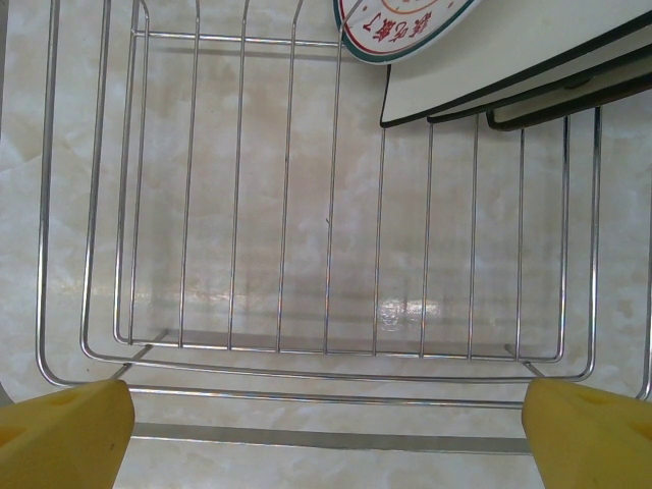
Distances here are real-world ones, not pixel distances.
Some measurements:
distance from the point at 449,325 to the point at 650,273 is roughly 5.8 in
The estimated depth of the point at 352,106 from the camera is 10.9 in.
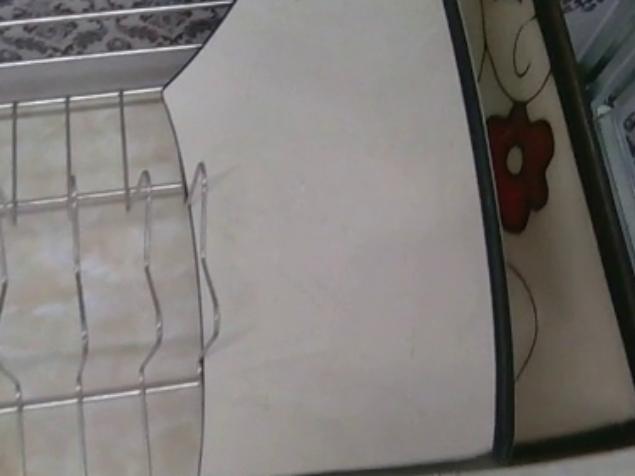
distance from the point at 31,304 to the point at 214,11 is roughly 7.4 in
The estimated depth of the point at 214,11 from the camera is 14.1 in.
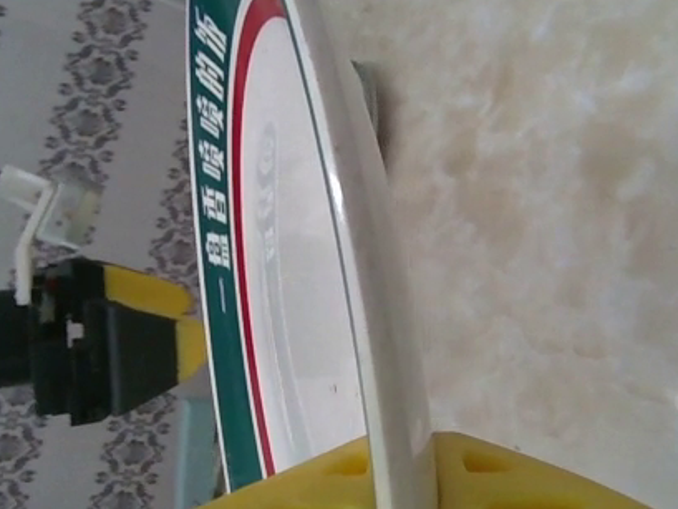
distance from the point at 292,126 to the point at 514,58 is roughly 12.1 in
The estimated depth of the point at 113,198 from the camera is 29.7 in.
